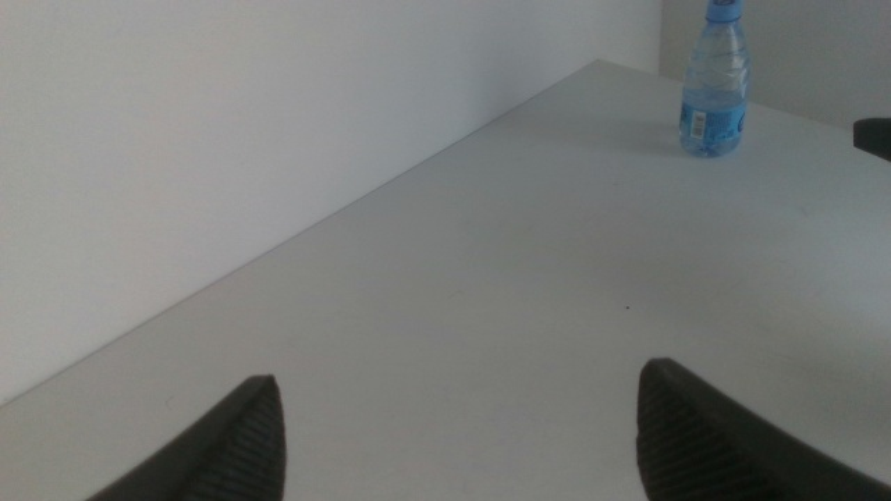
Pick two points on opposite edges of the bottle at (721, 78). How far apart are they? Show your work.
Real size ≈ 6.0 cm
Edge pixels: (685, 75), (748, 81)
Size in the image = √((748 - 685)² + (81 - 75)²) = 63 px
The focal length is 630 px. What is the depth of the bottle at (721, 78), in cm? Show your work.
Depth = focal length · real size / size in the image = 630 · 6.0 / 63 = 60.0 cm
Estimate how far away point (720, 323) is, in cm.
52.0
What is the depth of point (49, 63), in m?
0.48
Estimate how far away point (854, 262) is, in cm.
54.1
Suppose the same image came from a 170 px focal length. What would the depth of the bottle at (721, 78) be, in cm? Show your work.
Depth = focal length · real size / size in the image = 170 · 6.0 / 63 = 16.2 cm
